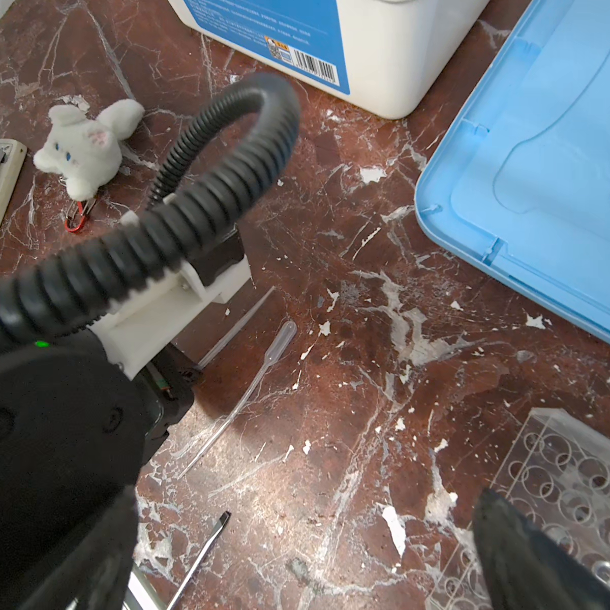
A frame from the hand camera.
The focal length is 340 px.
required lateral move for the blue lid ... Right
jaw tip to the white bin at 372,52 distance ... 0.253 m
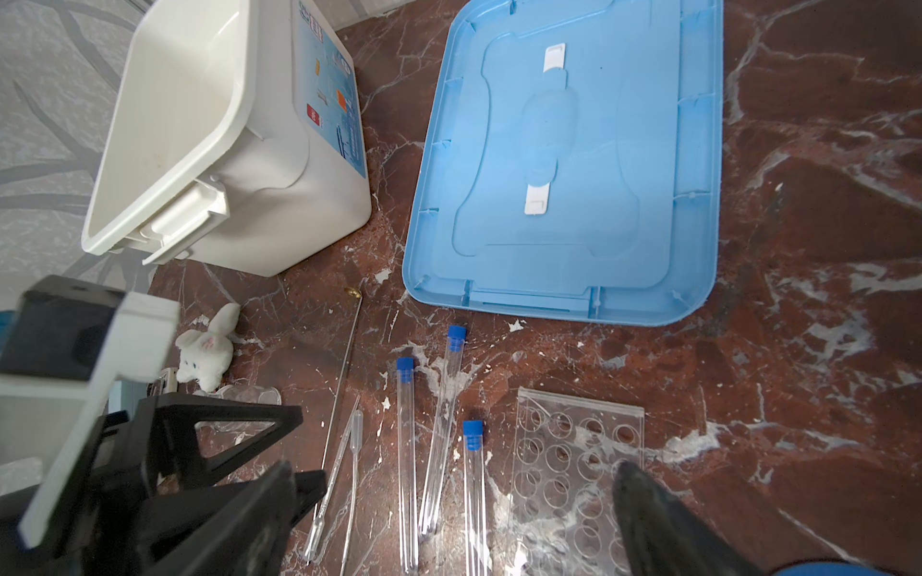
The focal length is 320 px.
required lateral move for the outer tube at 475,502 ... Right
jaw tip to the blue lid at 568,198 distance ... 0.239 m
